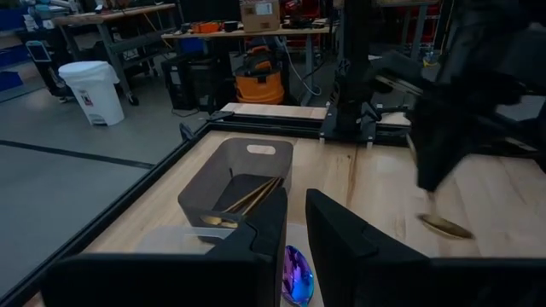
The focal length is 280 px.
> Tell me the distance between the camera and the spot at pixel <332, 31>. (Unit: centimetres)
256 centimetres
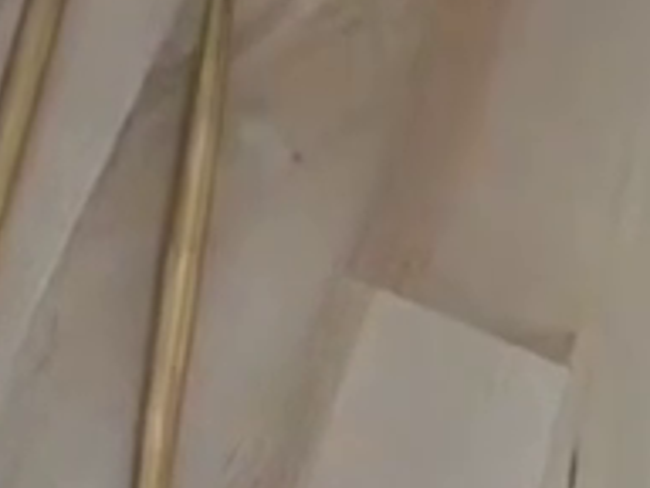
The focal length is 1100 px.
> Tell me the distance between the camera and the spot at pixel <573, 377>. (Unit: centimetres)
20 centimetres
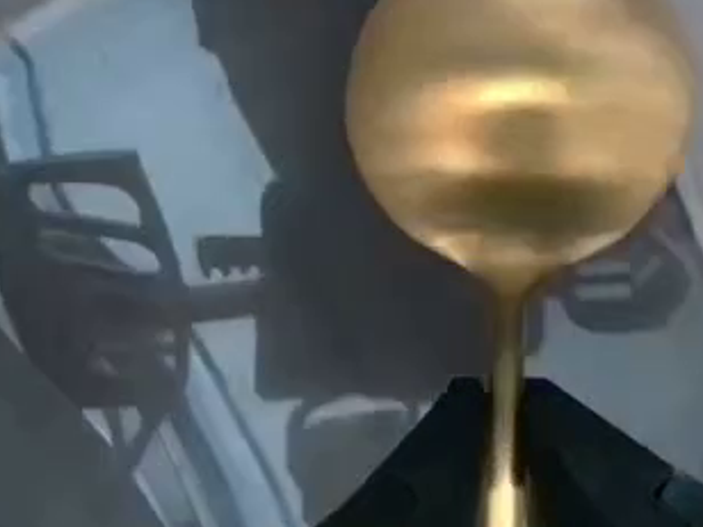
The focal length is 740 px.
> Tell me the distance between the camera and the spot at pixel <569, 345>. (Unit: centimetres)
12 centimetres
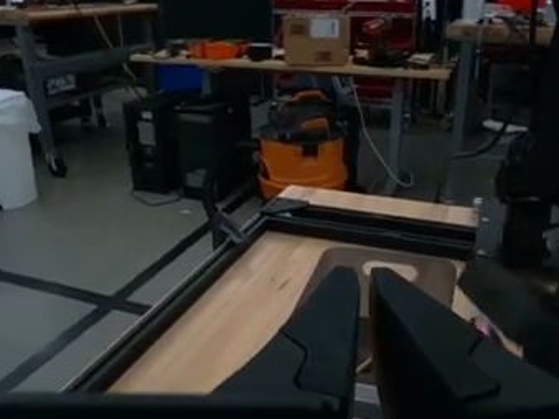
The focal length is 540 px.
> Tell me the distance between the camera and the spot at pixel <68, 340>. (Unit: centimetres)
202 centimetres
